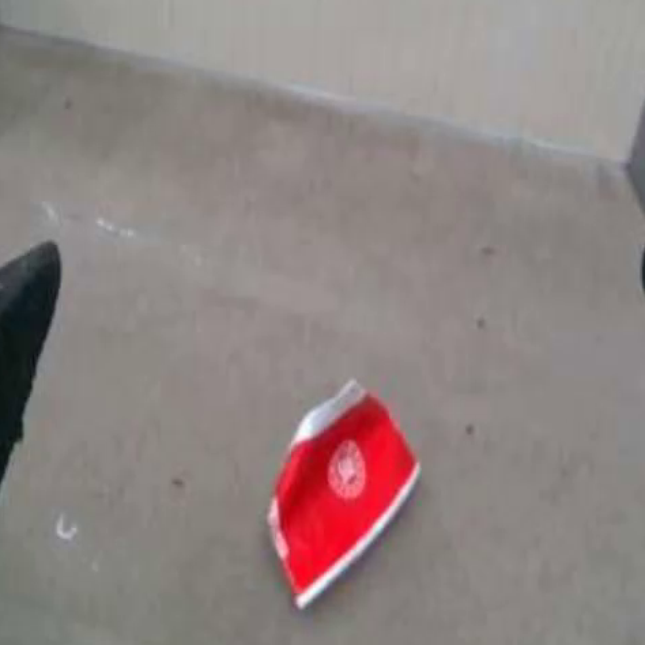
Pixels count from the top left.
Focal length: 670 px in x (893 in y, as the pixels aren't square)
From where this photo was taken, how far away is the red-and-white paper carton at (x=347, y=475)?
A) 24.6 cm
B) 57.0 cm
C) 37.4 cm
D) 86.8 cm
B
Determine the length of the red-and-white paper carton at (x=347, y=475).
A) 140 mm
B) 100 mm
A
